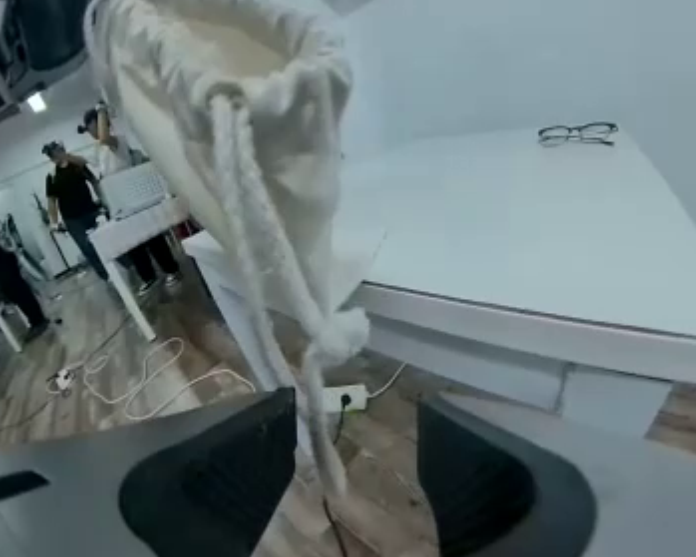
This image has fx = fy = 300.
Give me the range from the camera to the spot at pixel x=475, y=86. 84.5 cm
Checking: how far is the spot at pixel x=513, y=108 from the spot at pixel x=475, y=86? 15.2 cm
Depth reading at the spot at pixel x=513, y=108? 80.3 cm
Would you say the spot at pixel x=485, y=70 is behind the spot at pixel x=124, y=212, depth-wise, from the camera's view? Yes or no? no
distance from the spot at pixel x=395, y=372 to the spot at pixel x=389, y=72? 118.6 cm
Which is at a greater distance from the camera, the spot at pixel x=178, y=340 or the spot at pixel x=389, y=72? the spot at pixel x=178, y=340
The spot at pixel x=395, y=372: more than 180 cm from the lens or not? Yes or no? no
